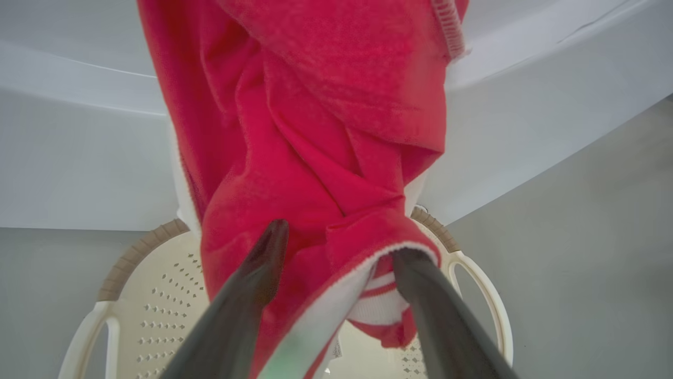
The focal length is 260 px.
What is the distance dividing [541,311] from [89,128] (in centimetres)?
61.9

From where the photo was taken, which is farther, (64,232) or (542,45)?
(64,232)

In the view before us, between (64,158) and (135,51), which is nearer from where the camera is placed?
(135,51)

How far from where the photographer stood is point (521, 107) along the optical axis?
0.137 metres

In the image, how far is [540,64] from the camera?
0.110 meters

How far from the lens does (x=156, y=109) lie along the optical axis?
13.0cm

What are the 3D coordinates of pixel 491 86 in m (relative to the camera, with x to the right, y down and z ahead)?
(0.076, -0.048, 0.121)

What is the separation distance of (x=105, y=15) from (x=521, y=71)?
0.178 meters

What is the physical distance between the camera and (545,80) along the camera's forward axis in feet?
0.393

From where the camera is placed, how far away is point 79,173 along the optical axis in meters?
0.167

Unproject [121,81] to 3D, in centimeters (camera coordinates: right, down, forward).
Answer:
(-10.4, -5.0, 12.0)

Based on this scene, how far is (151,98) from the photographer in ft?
0.415

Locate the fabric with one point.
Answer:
[316,105]

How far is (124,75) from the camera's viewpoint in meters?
0.118

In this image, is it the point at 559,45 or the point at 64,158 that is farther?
the point at 64,158

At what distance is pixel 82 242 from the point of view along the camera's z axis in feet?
0.909

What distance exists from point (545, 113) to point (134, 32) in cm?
21.1
